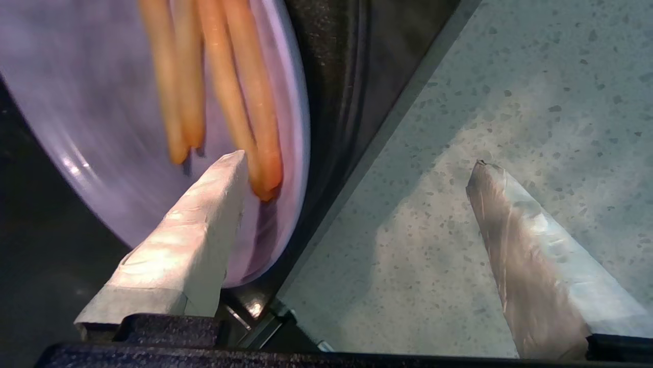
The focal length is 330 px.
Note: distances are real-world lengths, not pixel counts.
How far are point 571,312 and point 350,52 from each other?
0.093 meters

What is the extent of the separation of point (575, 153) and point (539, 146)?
0.044 ft

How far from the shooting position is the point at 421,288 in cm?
21.7

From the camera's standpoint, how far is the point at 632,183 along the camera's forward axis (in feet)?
0.435

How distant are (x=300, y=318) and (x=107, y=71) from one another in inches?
8.69

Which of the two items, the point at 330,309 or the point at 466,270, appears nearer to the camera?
the point at 466,270

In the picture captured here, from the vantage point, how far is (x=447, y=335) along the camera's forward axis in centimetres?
22.2

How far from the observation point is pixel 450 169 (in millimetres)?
173

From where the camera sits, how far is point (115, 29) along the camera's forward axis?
159 mm

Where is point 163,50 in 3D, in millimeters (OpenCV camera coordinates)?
(-70, -57, 140)

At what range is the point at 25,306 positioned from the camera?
220 millimetres

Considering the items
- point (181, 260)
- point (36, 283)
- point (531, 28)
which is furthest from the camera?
point (36, 283)

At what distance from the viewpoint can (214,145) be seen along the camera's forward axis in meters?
0.155

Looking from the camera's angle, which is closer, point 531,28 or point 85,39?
point 531,28

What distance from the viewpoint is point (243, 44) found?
0.120m

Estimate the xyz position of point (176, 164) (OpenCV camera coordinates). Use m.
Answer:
(-0.083, -0.012, 0.182)

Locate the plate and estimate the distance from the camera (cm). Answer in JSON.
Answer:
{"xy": [102, 102], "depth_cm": 19.6}
